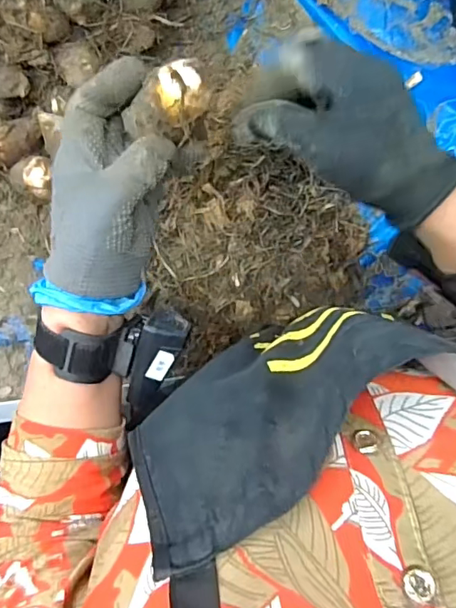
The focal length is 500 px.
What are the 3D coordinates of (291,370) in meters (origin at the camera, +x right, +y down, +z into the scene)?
(0.035, 0.036, 0.290)

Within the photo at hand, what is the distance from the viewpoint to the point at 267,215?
1.518 feet

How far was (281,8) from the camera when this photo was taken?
47.9 cm

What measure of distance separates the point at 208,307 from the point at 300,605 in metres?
0.29

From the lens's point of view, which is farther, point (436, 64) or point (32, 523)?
point (436, 64)

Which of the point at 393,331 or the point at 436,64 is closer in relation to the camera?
the point at 393,331

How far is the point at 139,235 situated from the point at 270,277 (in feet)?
0.57

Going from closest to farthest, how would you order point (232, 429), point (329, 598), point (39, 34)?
point (329, 598) < point (232, 429) < point (39, 34)

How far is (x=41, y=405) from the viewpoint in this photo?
12.94 inches

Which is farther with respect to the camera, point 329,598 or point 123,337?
point 123,337

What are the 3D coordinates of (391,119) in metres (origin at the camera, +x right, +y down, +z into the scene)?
(0.088, -0.100, 0.268)

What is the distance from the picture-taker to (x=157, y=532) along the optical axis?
0.781ft

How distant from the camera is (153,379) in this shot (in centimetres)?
34.9

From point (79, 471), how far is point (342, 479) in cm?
17.9

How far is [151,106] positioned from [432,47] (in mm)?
359

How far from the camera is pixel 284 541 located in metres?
0.22

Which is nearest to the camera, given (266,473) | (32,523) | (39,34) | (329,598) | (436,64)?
(329,598)

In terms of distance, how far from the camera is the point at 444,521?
0.22 metres

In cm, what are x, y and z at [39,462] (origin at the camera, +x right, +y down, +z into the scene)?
(-12.2, 10.1, 32.9)

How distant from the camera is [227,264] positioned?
0.47m

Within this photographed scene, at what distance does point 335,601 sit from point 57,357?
20.2cm

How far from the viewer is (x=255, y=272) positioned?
1.521 ft

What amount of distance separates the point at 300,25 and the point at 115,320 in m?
0.36
